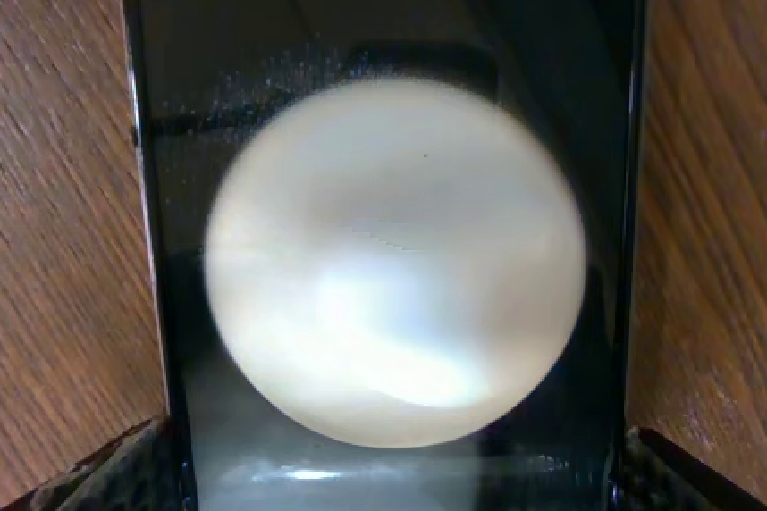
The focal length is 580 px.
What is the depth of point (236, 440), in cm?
9.1
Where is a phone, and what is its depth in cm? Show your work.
Location: (471, 18)
Edges: (151, 250), (632, 250)
Size in the image = 632 - 151 = 481 px
Actual size ~ 7.2 cm
Depth = focal length * actual size / size in the image = 580 * 7.2 / 481 = 8.7 cm
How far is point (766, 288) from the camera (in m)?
0.10
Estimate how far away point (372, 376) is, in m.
0.09
